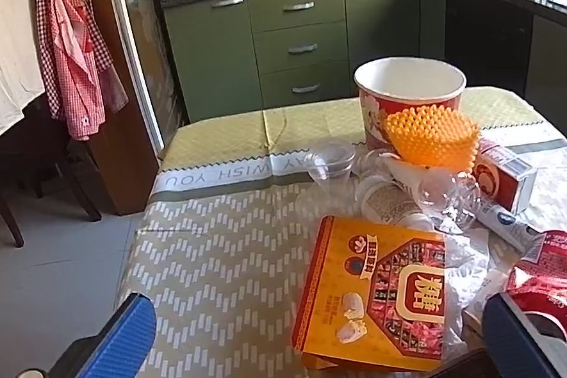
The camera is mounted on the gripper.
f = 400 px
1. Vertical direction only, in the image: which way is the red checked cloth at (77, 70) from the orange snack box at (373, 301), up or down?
up
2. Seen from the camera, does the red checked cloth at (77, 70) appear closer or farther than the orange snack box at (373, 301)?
farther
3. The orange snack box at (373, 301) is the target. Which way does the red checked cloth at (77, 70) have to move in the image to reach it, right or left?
right
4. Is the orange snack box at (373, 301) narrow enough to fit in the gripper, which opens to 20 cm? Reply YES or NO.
YES
